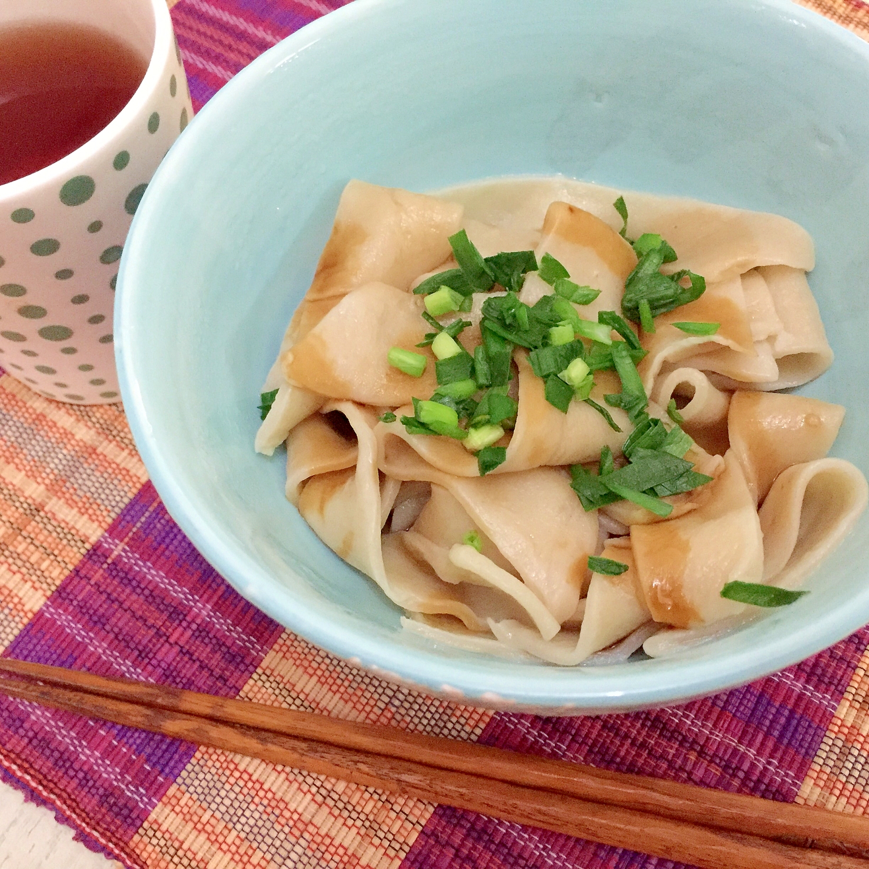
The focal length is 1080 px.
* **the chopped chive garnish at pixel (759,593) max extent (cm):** 1.6
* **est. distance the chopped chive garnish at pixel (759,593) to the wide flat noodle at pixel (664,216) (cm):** 10.0
